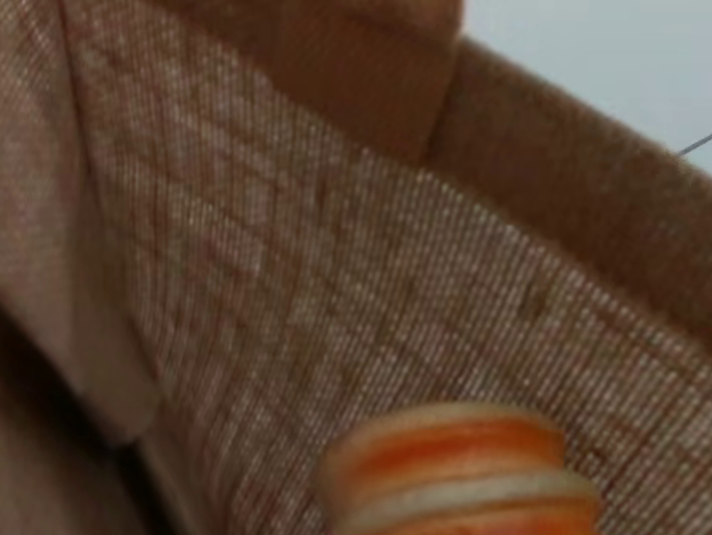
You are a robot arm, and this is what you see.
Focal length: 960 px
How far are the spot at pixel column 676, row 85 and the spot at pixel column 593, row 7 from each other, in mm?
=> 50 millimetres
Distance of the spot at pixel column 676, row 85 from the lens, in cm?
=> 41.9 centimetres
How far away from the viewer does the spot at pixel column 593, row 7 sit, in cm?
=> 43.2 centimetres
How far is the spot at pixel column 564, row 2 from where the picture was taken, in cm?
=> 43.2 centimetres
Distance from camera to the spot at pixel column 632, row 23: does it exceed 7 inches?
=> yes
